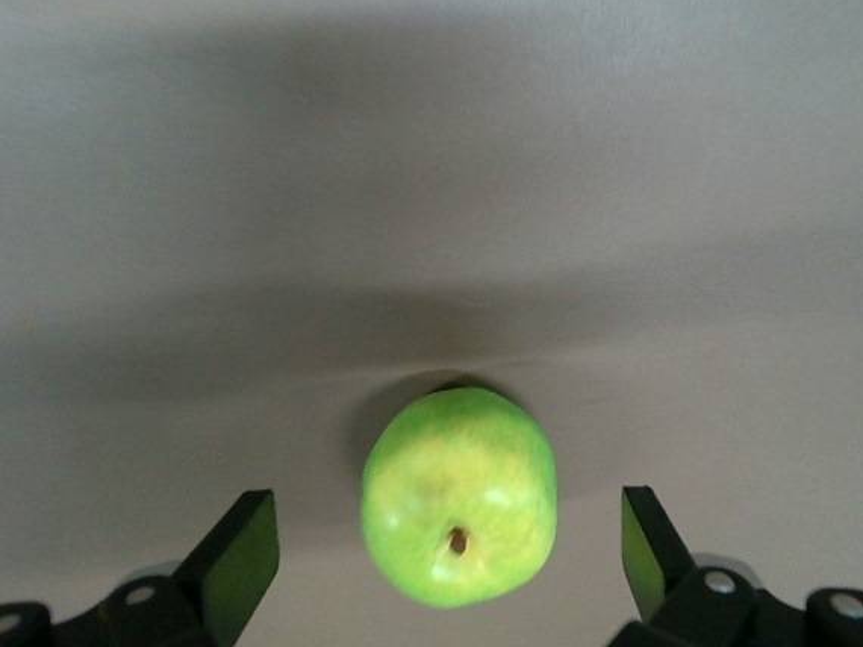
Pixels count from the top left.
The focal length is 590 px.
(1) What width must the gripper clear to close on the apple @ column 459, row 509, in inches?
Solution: 2.9 in
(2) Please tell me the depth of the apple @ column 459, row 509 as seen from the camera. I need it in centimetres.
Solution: 21.2 cm
